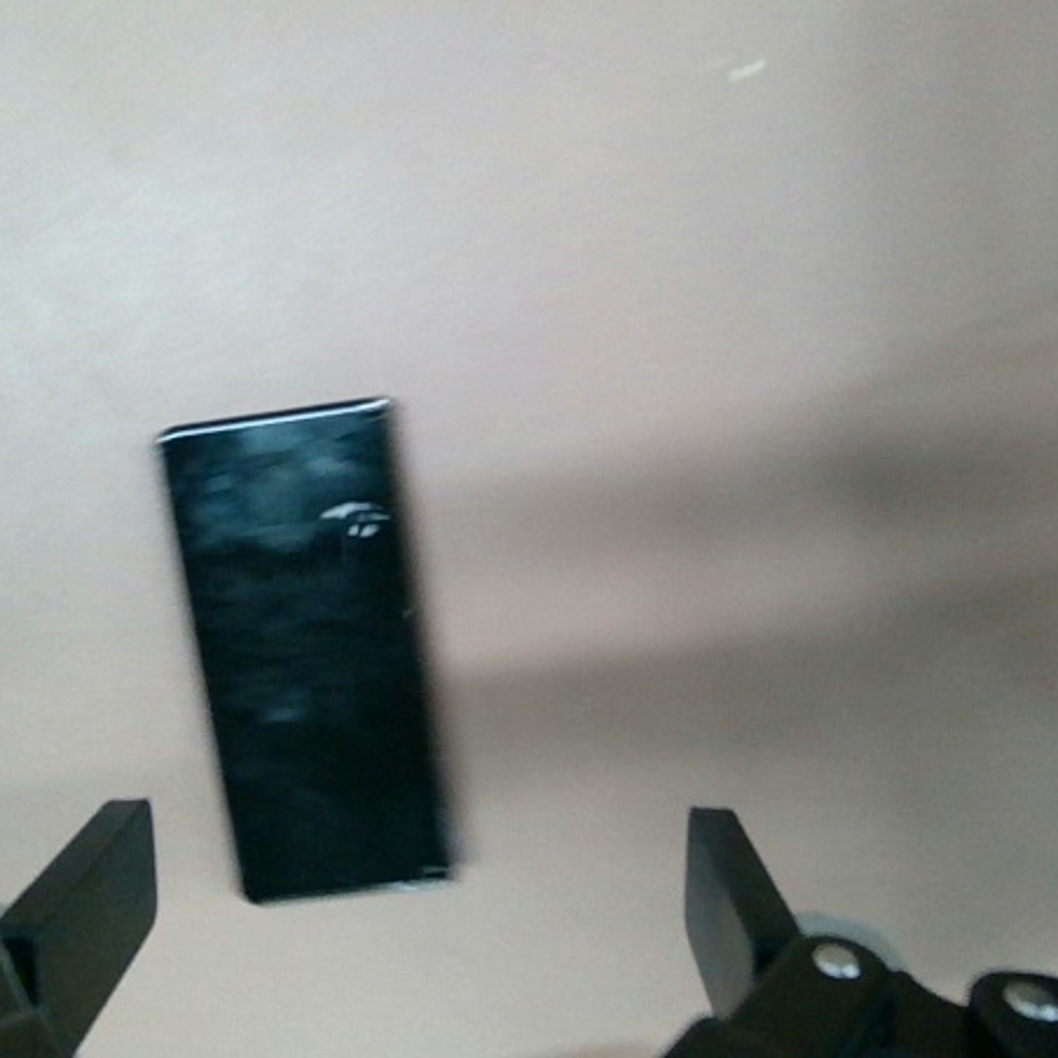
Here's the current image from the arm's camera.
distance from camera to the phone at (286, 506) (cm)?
28.4 cm
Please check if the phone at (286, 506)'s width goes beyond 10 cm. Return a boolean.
False
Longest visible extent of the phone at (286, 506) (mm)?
161 mm
